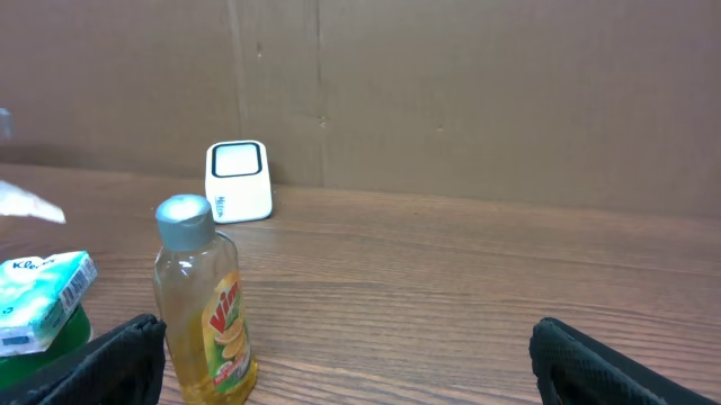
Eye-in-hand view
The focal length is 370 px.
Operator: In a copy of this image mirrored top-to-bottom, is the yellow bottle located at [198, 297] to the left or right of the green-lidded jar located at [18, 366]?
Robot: right
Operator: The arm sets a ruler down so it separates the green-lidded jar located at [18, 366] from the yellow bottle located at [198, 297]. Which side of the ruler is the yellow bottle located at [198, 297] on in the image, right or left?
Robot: right
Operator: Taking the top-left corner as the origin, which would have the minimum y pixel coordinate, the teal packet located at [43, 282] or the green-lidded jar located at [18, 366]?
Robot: the teal packet
